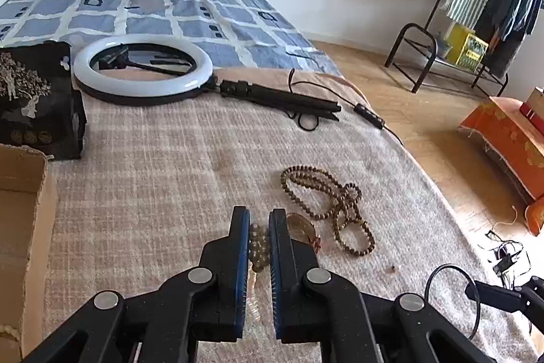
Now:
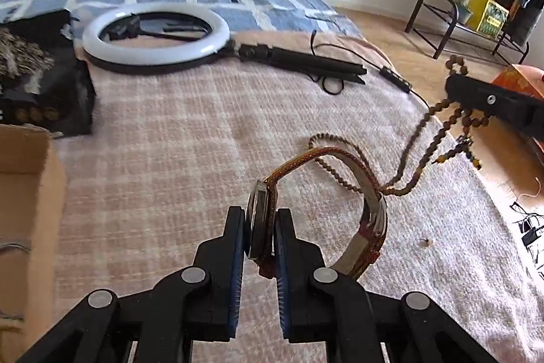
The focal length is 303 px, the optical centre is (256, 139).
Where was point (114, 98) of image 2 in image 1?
[103, 126]
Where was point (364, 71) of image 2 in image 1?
[338, 108]
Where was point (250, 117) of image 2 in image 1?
[229, 151]
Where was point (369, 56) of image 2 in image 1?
[345, 93]
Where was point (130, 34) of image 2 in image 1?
[119, 64]
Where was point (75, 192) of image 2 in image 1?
[66, 212]
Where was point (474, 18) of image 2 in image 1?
[453, 52]
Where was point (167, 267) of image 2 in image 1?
[150, 284]
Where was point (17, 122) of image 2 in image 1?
[13, 143]
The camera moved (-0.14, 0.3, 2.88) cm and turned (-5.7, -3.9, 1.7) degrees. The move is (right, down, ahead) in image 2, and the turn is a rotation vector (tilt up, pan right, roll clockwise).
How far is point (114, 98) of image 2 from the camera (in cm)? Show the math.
Match in image 1: (103, 126)
Lens distortion: too large to triangulate
Depth ≈ 34.7 cm
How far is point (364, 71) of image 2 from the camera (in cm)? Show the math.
Match in image 1: (338, 108)
Lens distortion: too large to triangulate
Depth ≈ 46.7 cm
